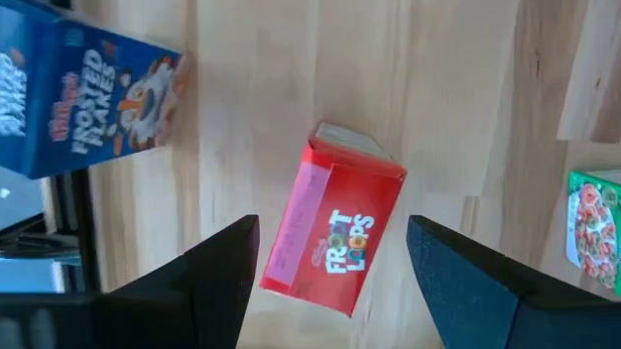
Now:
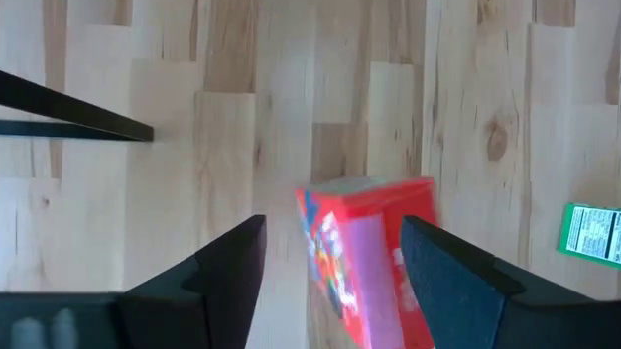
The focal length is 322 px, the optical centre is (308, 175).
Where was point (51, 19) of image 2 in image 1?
out of view
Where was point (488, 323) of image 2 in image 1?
on the gripper
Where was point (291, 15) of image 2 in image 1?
out of view
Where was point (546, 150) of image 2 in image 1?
out of view
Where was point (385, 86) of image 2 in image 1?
out of view
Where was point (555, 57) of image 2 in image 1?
out of view
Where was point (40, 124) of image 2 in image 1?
out of view
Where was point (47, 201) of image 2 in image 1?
out of view
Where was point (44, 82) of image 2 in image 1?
out of view
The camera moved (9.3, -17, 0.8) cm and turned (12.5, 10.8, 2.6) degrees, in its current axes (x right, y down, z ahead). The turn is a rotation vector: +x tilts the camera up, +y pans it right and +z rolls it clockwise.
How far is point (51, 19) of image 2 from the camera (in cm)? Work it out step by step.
In image 1: out of view, so can't triangulate
Depth: about 22.6 cm
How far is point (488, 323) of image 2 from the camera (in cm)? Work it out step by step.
In image 1: it moves with the camera, so can't triangulate
Depth: about 6.4 cm
